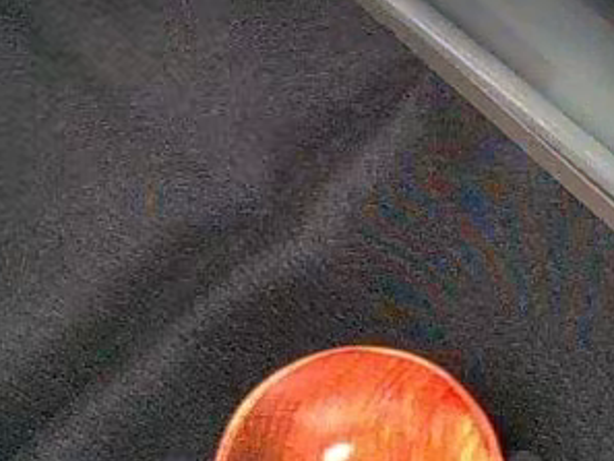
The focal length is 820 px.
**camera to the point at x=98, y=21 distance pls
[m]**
0.23 meters

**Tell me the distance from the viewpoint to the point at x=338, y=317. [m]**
0.21 meters

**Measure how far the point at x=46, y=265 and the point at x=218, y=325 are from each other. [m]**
0.05 meters

